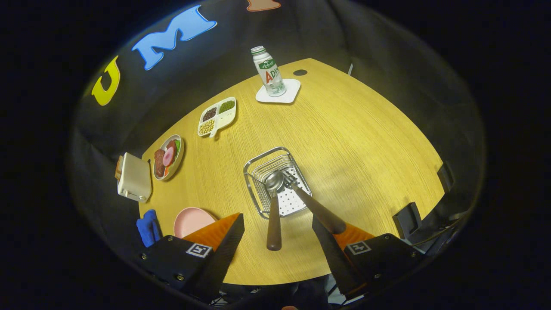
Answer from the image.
Q1. Which one is less deep in the scene, the divided dish at pixel (217, 116) or the surface at (295, 214)?
A1. The surface at (295, 214)

Q2. Find the distance between the coaster at pixel (292, 90) and the divided dish at pixel (217, 116). Report lengths in cm.
A2. 26.5 cm

Q3. Tell me: the surface at (373, 142) or the coaster at pixel (292, 90), which is nearer the camera?
A3. The surface at (373, 142)

Q4. From where this photo was taken, how far away is the surface at (356, 143) (cm)?
A4. 27.2 cm

Q5. Could you estimate how far the pink plate at pixel (193, 221) is from the camera (cm)?
A5. 27.6 cm

Q6. How far away from the viewer does the labelled bottle at pixel (268, 70) sit (cm)?
A6. 30.3 cm

Q7. The surface at (253, 136) is how far from the camera (cm)?
A7. 35.8 cm

